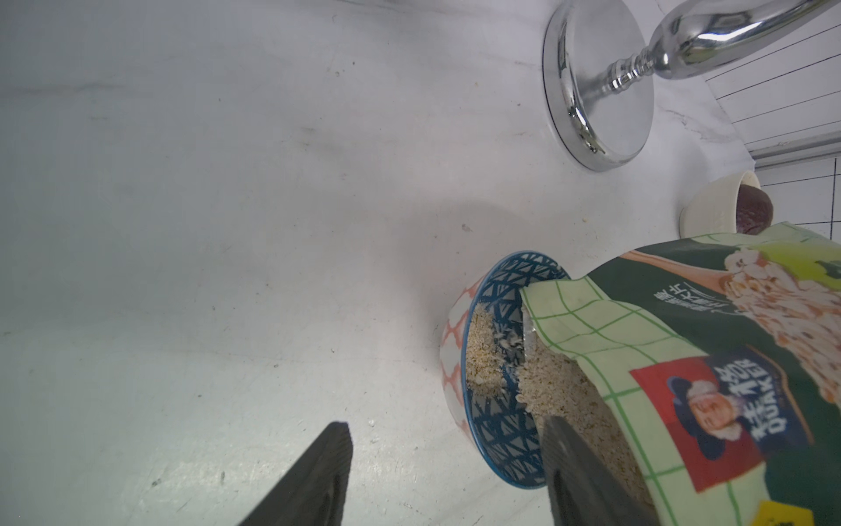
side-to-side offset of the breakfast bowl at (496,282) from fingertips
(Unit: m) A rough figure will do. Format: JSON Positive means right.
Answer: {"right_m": 0.04}
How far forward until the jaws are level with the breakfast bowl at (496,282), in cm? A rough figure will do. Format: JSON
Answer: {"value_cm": 9}
